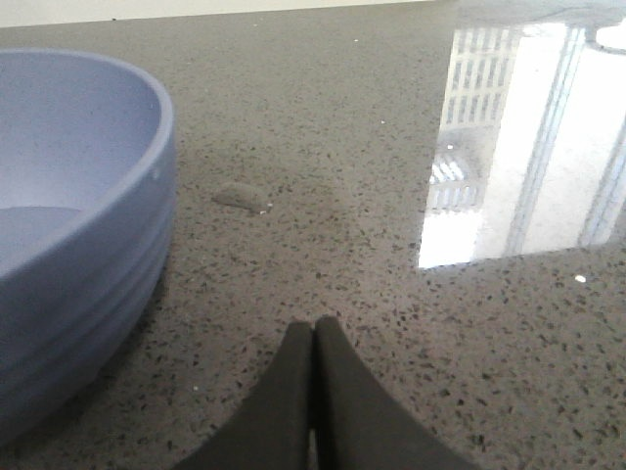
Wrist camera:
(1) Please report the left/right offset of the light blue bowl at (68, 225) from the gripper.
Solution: Left by 54 millimetres
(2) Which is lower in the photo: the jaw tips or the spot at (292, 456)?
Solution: The spot at (292, 456)
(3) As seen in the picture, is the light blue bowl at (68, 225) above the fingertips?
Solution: Yes
